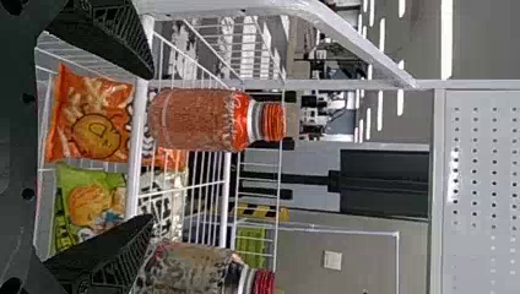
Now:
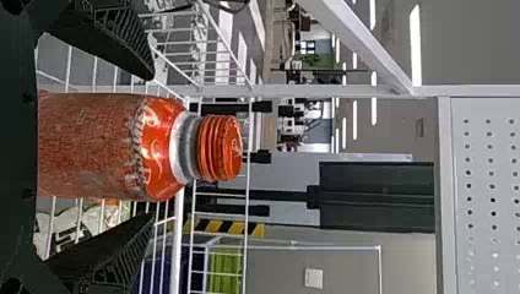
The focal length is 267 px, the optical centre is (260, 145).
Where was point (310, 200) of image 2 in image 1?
[332, 184]
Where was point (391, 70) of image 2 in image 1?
[392, 69]
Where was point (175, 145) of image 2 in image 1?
[249, 118]
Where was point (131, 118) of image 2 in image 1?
[227, 103]
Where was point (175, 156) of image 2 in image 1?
[249, 125]
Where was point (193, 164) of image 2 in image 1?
[259, 129]
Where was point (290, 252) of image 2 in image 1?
[309, 234]
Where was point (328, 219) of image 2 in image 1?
[347, 203]
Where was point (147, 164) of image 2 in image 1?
[235, 128]
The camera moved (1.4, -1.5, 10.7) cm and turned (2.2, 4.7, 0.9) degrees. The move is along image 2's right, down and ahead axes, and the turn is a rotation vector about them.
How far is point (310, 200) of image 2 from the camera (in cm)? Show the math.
In image 1: (332, 184)
Lens distortion: small
With the camera's turn undone = (332, 184) rotated by (-2.2, -4.7, -0.9) degrees = (310, 193)
Disparity in y = 193 - 200 = -7 px, too small to triangulate
Depth by eye ≈ 122.6 cm
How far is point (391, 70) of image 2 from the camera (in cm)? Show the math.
In image 1: (392, 69)
Lens distortion: small
With the camera's turn undone = (392, 69) rotated by (-2.2, -4.7, -0.9) degrees = (364, 81)
Disparity in x = 364 - 391 = -27 px
Pixels from centre = 364 - 260 = 104 px
Depth = (focal length * move right - pixels from centre * move ahead) / disparity = (267 * 1.4 - 104 * 10.7) / (-27) = (373.8 - 1112.8) / (-27) = -739 / (-27) = 27.4 cm
